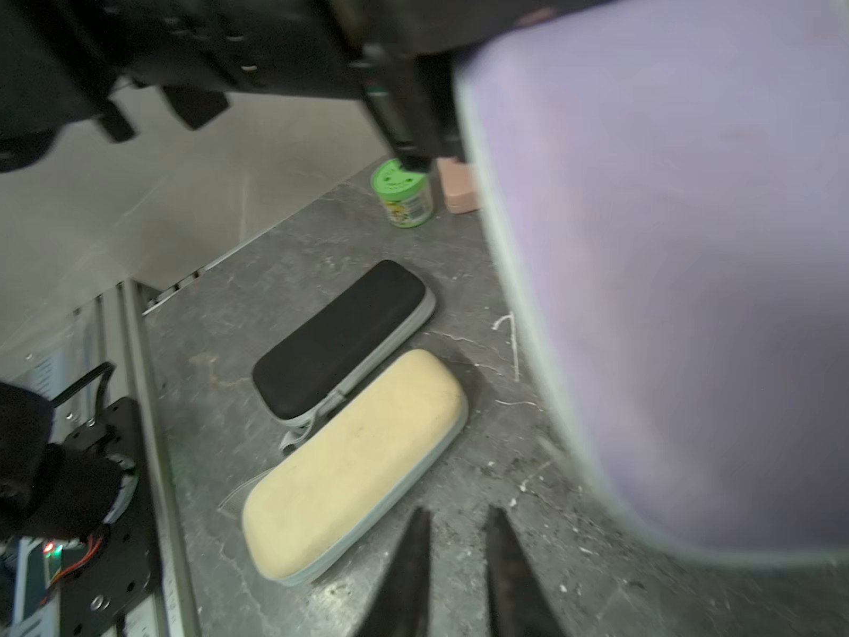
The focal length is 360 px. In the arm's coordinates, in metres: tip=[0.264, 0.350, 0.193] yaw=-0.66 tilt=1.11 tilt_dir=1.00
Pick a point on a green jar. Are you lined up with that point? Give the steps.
Green jar: pixel (404, 193)
Spot straight below the gripper: (508, 573)
Error right in the image ≈ -0.091 m
Error up in the image ≈ 0.329 m
Image right, in the arm's axes = (cos(yaw), sin(yaw)) = (cos(-0.66), sin(-0.66)) = (0.790, -0.613)
Image up, in the arm's axes = (-sin(yaw), cos(yaw)) = (0.613, 0.790)
Move = error right × image right + error up × image up = -0.091 × (0.790, -0.613) + 0.329 × (0.613, 0.790) = (0.130, 0.316) m
Goal = tip + move = (0.264, 0.350) + (0.130, 0.316) = (0.394, 0.666) m
Length of the move = √(0.130² + 0.316²) = 0.342 m
Lined up (within 0.02 m)? 0.342 ≥ 0.02, so no
